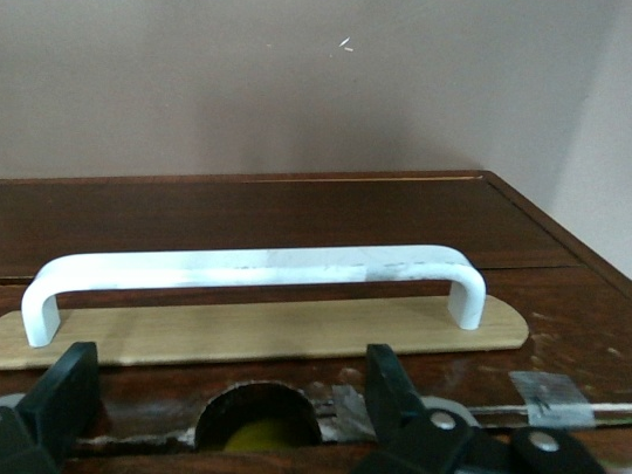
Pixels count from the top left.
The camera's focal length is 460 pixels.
Query: Project the fingertip-to-drawer at (235, 221) vector onto the approach axis: how long is it?
Result: Roughly 9.2 centimeters.
Query: In the robot's wrist image, does the tool tip move up or down to aim at the drawer at (235, 221)?
Result: Looks like up.
Query: left or right for the yellow block at (263, 434)
Result: Right, judging by the image.
Query: what depth is the yellow block at (263, 434) at
Result: Maybe 13.9 centimeters.
